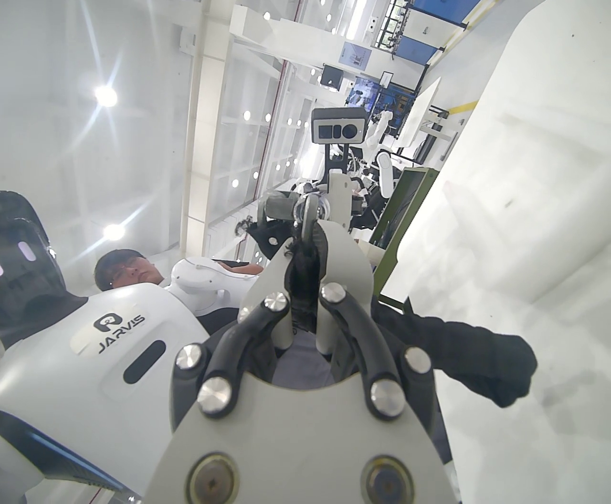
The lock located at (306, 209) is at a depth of 0.4 ft.
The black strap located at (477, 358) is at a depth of 0.5 ft.
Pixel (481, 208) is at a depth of 1.1 ft.
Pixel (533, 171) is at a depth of 0.8 ft.
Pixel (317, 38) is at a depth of 12.9 ft.
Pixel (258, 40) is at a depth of 12.5 ft.
